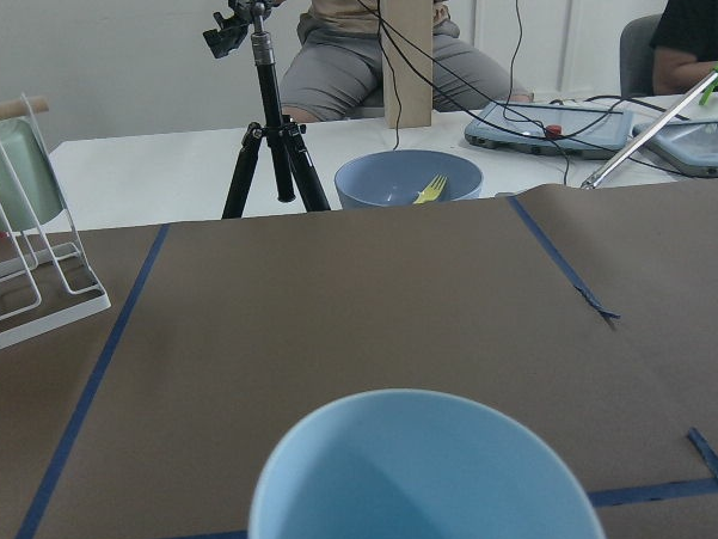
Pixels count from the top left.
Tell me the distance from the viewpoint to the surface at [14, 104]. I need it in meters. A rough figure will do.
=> 0.44 m
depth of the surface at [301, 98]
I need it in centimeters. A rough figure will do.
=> 131 cm
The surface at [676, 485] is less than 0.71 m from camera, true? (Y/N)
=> Y
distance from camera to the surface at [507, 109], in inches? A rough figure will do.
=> 46 in
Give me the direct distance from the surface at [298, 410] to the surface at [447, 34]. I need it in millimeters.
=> 1377 mm
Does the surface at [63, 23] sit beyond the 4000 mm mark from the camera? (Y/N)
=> N
